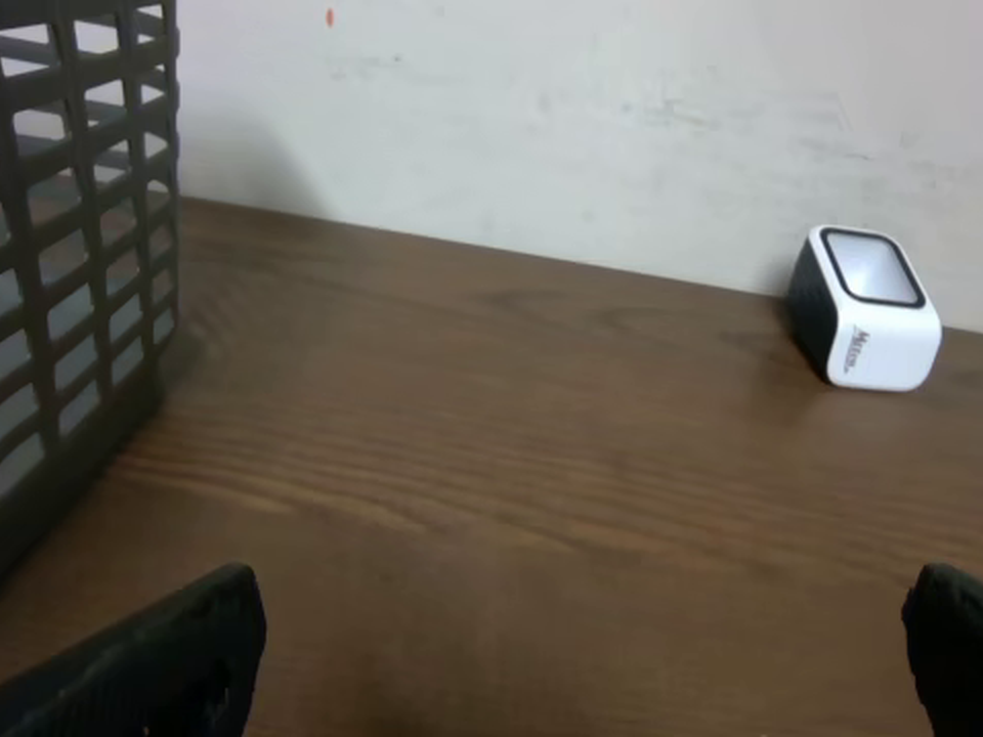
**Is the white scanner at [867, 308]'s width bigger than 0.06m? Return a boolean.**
true

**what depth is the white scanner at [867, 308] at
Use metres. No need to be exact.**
Around 0.48m.

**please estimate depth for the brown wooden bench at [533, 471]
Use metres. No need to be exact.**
Its depth is about 0.36m.

